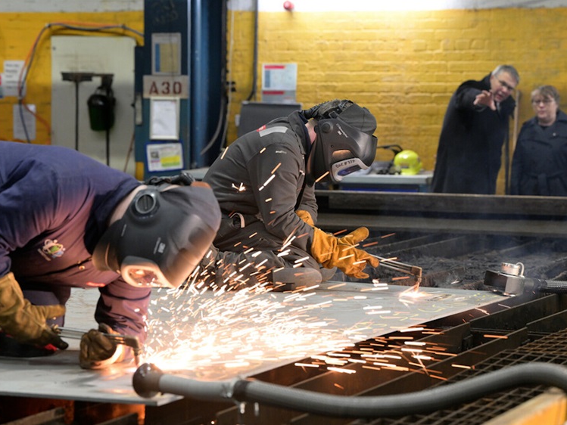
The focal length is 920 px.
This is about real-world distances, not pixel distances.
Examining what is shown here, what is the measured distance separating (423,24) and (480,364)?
7.37 metres

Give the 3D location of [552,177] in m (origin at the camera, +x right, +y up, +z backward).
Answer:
(2.40, 0.31, -8.21)

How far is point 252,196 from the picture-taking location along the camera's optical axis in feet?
13.6

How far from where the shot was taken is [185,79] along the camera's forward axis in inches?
357

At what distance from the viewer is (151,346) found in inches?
111

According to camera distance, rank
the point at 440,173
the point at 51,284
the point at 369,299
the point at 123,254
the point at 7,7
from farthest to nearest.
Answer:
the point at 7,7 > the point at 440,173 > the point at 369,299 > the point at 51,284 > the point at 123,254

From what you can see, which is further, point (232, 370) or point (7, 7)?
point (7, 7)

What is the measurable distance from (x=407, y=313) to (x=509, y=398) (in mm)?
1132

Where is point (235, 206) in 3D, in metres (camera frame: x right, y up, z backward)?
(-0.22, 0.03, -4.18)

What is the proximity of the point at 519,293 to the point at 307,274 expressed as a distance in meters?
0.91

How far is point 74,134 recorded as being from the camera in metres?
10.7

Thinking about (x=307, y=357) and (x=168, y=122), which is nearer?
(x=307, y=357)

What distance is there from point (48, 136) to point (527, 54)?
5.48 meters

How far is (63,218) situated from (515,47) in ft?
25.8

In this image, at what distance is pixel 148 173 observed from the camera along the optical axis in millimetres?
9274

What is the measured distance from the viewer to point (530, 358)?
284cm

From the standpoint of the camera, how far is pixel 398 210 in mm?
6672

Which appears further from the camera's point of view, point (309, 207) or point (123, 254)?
point (309, 207)

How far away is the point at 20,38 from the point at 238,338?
8.67m

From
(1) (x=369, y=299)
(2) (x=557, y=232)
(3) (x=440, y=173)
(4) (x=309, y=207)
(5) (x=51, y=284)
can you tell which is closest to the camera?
(5) (x=51, y=284)

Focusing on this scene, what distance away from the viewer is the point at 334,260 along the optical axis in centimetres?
405

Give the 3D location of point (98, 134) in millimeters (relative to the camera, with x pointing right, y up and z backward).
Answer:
(-2124, 901, -10618)

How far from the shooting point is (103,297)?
8.84 ft
